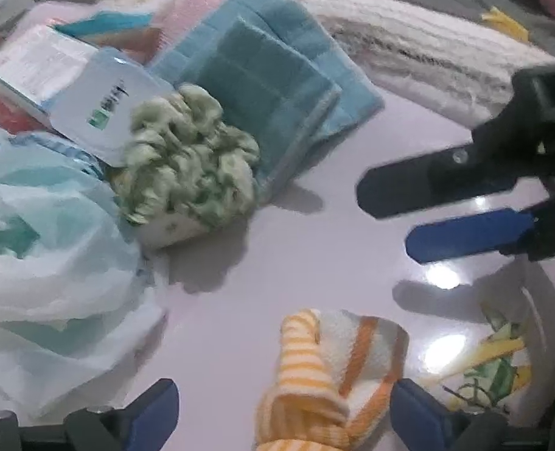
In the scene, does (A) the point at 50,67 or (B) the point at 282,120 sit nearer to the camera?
(B) the point at 282,120

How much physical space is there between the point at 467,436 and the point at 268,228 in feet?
0.616

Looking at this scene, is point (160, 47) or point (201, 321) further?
point (160, 47)

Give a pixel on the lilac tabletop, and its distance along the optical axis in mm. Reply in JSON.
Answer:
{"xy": [329, 232], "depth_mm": 251}

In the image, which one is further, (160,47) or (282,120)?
(160,47)

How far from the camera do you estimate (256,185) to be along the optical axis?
0.263 m

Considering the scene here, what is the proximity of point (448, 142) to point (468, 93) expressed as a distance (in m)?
0.048

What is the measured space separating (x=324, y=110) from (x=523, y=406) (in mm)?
180

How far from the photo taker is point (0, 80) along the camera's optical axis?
1.011 ft

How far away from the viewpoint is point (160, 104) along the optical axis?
0.753 feet

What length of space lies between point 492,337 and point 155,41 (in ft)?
0.990

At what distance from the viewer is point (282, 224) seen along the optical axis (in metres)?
0.258

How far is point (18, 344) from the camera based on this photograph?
0.172 meters

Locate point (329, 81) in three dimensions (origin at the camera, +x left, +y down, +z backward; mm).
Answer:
(-27, -77, -233)

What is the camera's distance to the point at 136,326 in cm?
20.5

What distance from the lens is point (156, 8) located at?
31.9 centimetres

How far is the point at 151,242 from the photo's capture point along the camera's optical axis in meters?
0.234

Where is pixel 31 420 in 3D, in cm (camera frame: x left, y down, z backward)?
(11.0, 8.3, -16.6)
